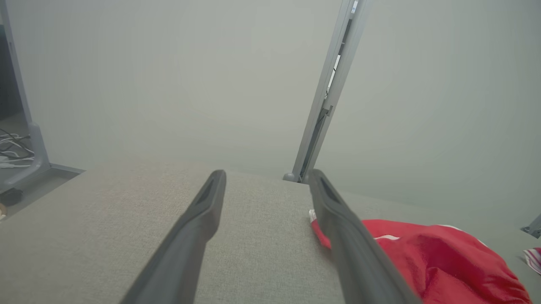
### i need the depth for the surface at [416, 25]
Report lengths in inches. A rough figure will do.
About 22 inches from the camera.

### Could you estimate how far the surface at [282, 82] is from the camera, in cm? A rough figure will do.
Estimated at 63 centimetres.

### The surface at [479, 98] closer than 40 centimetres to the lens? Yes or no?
no

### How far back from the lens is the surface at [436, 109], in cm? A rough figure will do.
Roughly 65 centimetres from the viewpoint.

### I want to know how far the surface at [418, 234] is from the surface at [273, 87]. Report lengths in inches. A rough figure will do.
Straight line: 20 inches.

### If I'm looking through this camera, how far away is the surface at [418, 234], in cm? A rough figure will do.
It's about 23 centimetres away.

